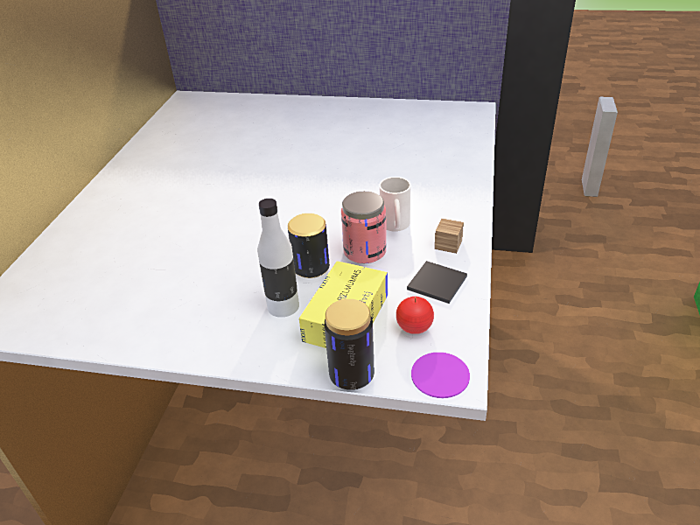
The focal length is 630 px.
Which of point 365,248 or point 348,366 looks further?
point 365,248

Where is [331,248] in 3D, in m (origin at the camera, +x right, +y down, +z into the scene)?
(-0.039, -0.028, 1.311)

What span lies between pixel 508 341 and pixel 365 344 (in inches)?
55.84

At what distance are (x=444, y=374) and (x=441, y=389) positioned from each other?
0.110ft

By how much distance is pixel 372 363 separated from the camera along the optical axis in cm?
100.5

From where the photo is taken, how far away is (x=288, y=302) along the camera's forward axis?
114.0 cm

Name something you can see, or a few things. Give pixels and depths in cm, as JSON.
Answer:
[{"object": "jar", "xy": [364, 227], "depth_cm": 120.4}, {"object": "cube", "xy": [449, 235], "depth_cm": 125.9}, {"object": "tile", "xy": [437, 282], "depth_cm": 120.0}, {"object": "can", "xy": [309, 245], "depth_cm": 118.5}]

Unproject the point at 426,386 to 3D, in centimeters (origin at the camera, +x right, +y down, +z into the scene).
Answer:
(12.3, 19.9, 101.2)

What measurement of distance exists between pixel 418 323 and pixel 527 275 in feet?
5.19

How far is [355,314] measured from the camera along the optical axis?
952 mm

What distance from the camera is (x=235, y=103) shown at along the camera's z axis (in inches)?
74.30

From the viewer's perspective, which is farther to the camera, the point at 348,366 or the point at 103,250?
the point at 103,250

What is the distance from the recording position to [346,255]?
1276 mm

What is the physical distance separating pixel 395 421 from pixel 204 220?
97.0 cm

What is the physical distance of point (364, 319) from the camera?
37.12 inches

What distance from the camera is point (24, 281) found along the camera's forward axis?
4.185 feet

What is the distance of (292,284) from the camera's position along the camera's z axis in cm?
112.7

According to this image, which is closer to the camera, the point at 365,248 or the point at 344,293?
the point at 344,293
